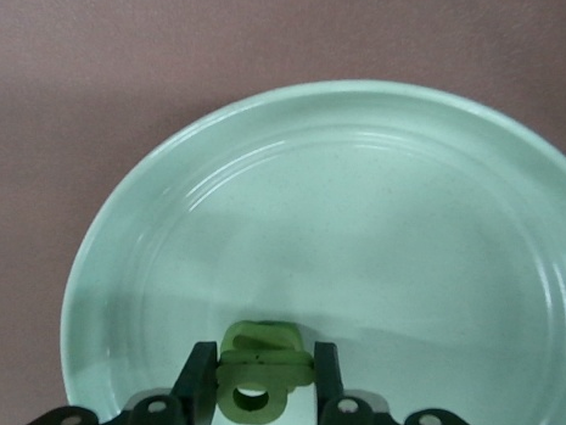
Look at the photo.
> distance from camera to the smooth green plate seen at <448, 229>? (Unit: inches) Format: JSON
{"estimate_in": 6.6}
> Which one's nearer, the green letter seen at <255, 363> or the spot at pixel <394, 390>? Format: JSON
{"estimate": "green letter seen at <255, 363>"}
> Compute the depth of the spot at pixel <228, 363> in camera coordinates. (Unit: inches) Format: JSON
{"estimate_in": 6.1}
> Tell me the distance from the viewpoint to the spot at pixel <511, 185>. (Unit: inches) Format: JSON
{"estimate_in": 6.1}
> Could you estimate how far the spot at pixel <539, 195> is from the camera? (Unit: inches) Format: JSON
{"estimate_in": 5.9}
